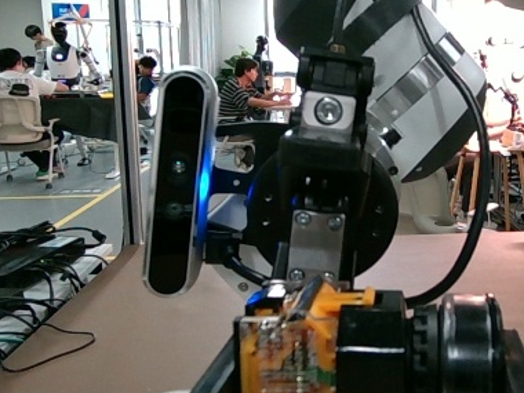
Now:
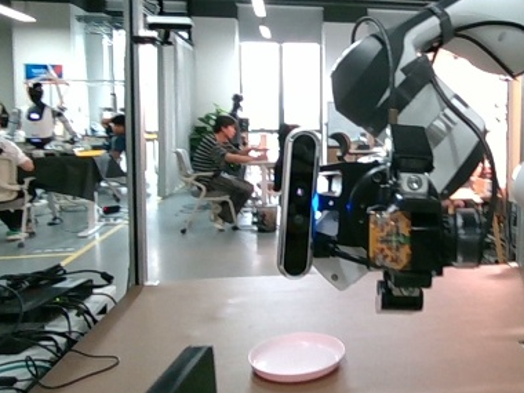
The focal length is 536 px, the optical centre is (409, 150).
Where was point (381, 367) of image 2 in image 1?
hidden
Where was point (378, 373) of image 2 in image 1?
hidden
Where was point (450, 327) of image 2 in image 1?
hidden
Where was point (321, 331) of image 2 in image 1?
hidden
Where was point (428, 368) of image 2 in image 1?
hidden
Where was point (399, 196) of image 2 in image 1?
moved
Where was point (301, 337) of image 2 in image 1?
hidden
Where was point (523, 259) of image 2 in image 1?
out of view
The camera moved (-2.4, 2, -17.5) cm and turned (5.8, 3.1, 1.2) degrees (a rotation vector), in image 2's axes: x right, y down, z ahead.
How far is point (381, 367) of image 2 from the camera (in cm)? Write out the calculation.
Match in image 1: hidden, so can't triangulate
Depth by eye ≈ 102.7 cm
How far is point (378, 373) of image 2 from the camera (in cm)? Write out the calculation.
Match in image 1: hidden, so can't triangulate
Depth by eye ≈ 100.1 cm
